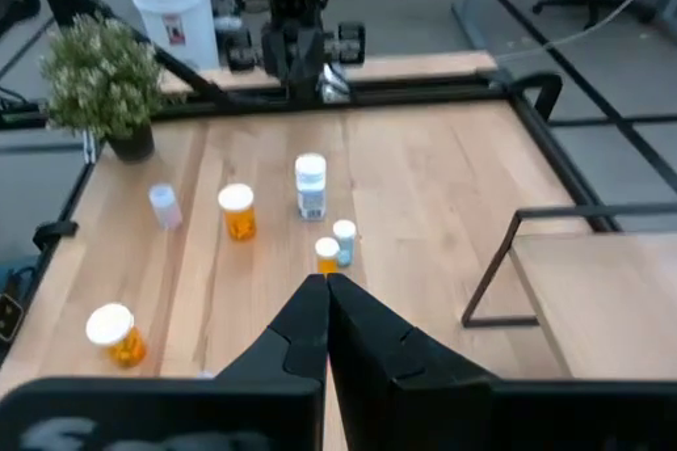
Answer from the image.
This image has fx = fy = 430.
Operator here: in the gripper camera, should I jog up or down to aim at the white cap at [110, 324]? down
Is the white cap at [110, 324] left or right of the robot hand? left
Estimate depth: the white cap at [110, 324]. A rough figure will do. 42cm
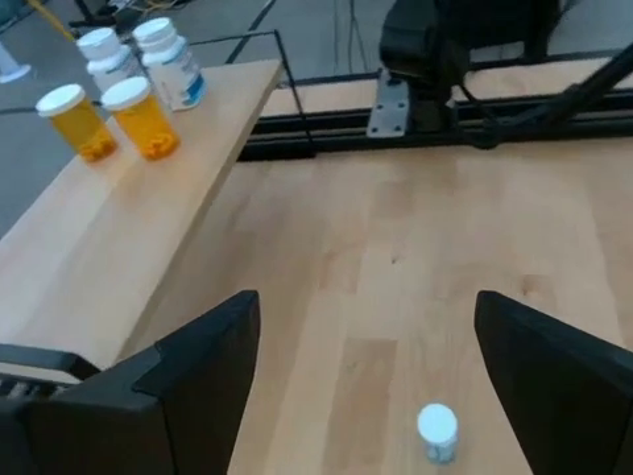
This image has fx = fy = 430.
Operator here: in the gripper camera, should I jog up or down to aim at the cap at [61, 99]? up
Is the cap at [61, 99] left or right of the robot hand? left
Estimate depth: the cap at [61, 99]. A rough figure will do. 40cm
